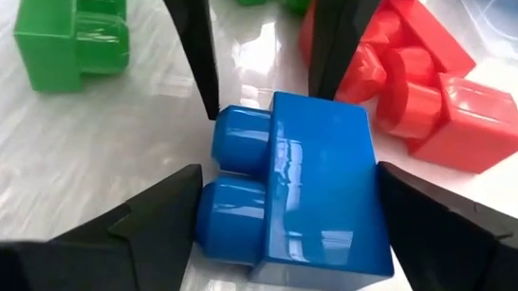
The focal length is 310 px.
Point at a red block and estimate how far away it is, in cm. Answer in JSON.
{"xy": [481, 134], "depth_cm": 13.5}
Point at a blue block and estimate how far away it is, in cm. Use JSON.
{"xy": [291, 222], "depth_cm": 8.9}
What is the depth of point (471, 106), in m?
0.14
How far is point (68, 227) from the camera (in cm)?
11.0
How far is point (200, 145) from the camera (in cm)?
14.0
